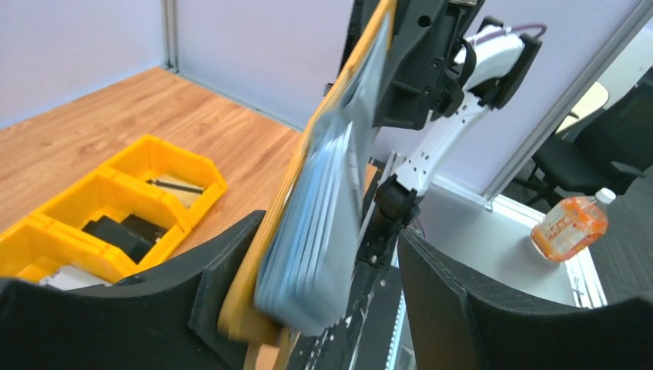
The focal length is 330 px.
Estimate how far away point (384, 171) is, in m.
0.90
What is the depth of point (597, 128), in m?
2.24
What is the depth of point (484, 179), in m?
0.91
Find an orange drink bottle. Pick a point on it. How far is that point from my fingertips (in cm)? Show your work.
Where the fingertips would meet: pixel (330, 230), depth: about 14.9 cm
Orange drink bottle: pixel (572, 227), depth: about 74.2 cm
Forward = object depth - fingertip depth = 74.2 - 14.9 = 59.3 cm
Right of the fingertips: about 54.3 cm
Down from the fingertips: about 6.8 cm
Total distance = sqrt(forward^2 + right^2 + down^2) = sqrt(59.3^2 + 54.3^2 + 6.8^2) = 80.7 cm
